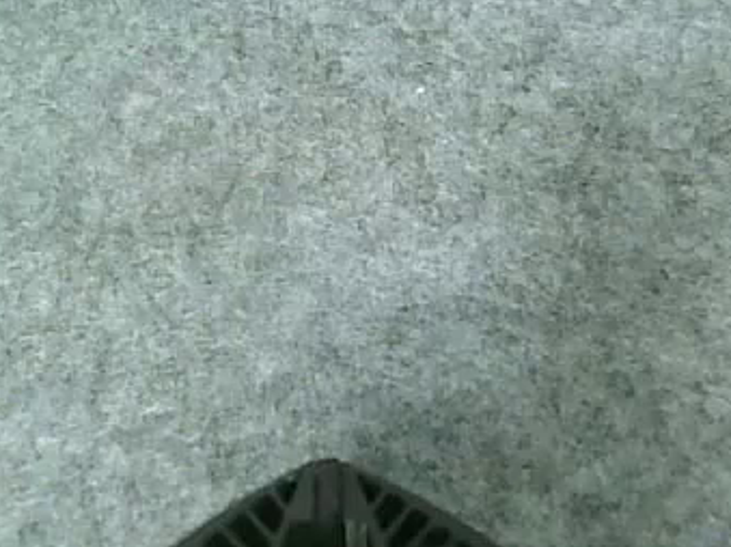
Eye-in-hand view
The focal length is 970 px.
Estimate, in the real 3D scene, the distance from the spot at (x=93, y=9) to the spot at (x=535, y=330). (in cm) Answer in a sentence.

Taking depth into account, the spot at (x=93, y=9) and the spot at (x=535, y=330) are 10.6 cm apart.

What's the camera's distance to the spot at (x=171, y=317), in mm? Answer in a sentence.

Measured from the camera, the spot at (x=171, y=317) is 170 mm away.

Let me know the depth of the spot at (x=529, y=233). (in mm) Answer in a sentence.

Relative to the camera, the spot at (x=529, y=233) sits at a depth of 173 mm.

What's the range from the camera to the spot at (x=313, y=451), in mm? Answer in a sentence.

The spot at (x=313, y=451) appears at a camera distance of 160 mm.

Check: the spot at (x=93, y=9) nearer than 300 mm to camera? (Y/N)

Y

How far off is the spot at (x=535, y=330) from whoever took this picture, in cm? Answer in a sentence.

The spot at (x=535, y=330) has a depth from the camera of 16.6 cm.

